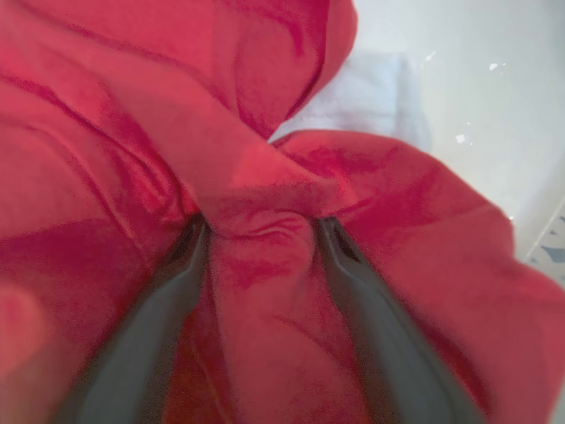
1. Kindly provide the distance between pixel (382, 16) and pixel (491, 60).
Options: 74 mm | 10 mm | 38 mm | 20 mm
38 mm
2. Does pixel (494, 155) lie beyond 70 mm of the camera?
Options: Yes | No
Yes
3. From this vantage point, how far off is pixel (564, 229)?
Options: 200 mm | 98 mm | 409 mm | 48 mm
98 mm
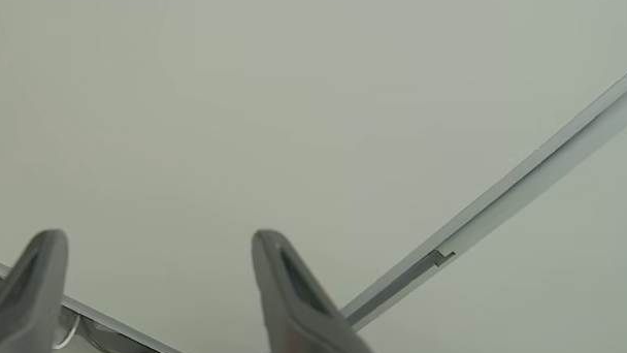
4. Kindly provide the distance between pixel (542, 96) and pixel (459, 186).
Options: 158 mm | 332 mm | 75 mm
158 mm
5. Does pixel (536, 178) lie beyond 500 mm of the camera?
Options: No | Yes
Yes
6. From this vantage point, how far off is pixel (236, 56)?
Options: 622 mm | 1889 mm | 1084 mm
622 mm
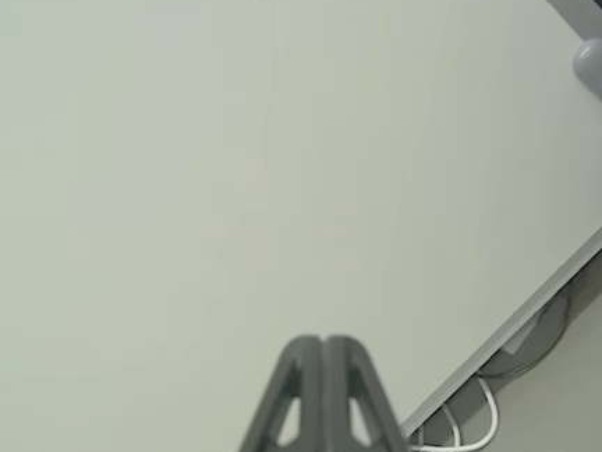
7. Kindly provide the distance between pixel (130, 103) and pixel (187, 11).
Options: 95 mm | 139 mm
95 mm
8. Does pixel (89, 343) lie beyond 2000 mm of the camera?
Options: Yes | No
No
9. From this vantage point, how far off is pixel (351, 87)?
Options: 1361 mm | 314 mm | 653 mm | 151 mm
653 mm
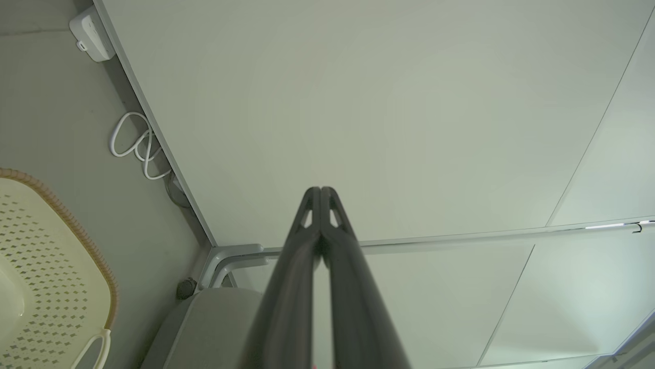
10. Kindly provide the distance between pixel (578, 332) and pixel (431, 199).
Options: 2941 mm | 650 mm | 1383 mm
1383 mm
11. Does pixel (431, 199) lie beyond 380 mm of the camera?
Options: No | Yes
Yes
12. From this vantage point, how far off is pixel (92, 48)?
Options: 533 mm | 1078 mm
533 mm
